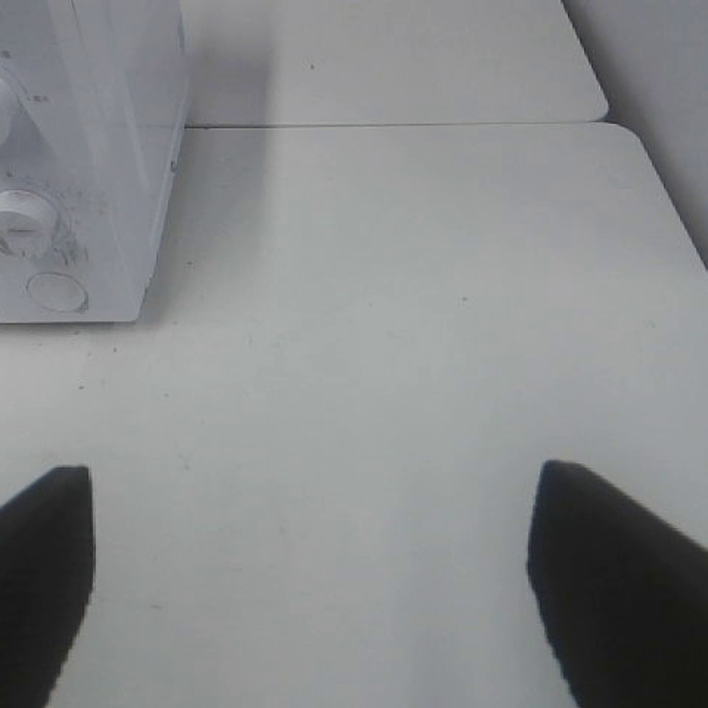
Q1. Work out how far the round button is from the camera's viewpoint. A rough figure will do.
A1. 0.46 m

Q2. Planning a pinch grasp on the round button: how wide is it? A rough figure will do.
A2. 0.03 m

